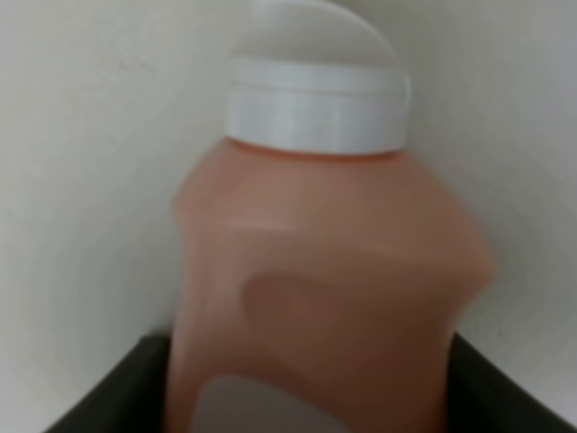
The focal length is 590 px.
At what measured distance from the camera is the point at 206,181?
108 mm

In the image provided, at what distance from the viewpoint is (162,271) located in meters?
0.12

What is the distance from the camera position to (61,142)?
0.11m

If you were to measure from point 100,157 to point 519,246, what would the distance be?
0.274 ft

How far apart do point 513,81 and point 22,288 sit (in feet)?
0.33

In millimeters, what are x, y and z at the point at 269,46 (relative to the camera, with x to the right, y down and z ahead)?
(-3, -30, 106)

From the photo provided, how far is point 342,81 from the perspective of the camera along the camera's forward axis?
0.10 metres

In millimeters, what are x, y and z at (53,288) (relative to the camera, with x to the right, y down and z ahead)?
(-46, 14, 116)

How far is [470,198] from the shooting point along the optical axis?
11.7cm

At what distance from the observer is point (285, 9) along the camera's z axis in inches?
4.14

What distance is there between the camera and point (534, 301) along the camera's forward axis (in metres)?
0.12

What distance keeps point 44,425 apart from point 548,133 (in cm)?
11.2

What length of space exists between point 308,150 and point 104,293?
5.0 cm

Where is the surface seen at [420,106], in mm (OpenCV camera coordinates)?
(25, -21, 111)

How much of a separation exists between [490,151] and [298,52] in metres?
0.04

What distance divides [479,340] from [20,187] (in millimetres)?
96

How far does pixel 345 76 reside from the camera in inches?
4.08

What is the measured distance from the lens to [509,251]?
0.12 meters
